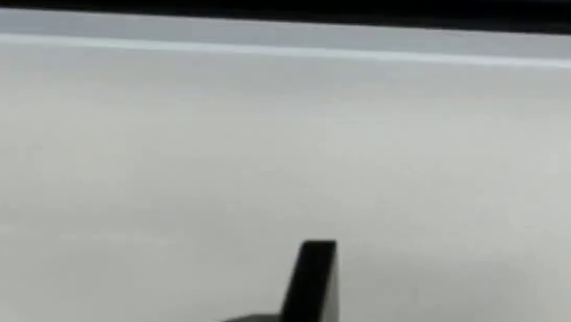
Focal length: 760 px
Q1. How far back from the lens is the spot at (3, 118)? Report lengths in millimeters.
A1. 290

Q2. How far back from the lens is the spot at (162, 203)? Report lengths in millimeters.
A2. 296

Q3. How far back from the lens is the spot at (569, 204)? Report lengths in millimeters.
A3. 277

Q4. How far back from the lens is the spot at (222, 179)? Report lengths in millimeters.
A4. 289

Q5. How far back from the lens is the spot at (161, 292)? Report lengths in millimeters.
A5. 310

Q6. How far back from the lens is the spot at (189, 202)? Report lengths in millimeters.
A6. 294

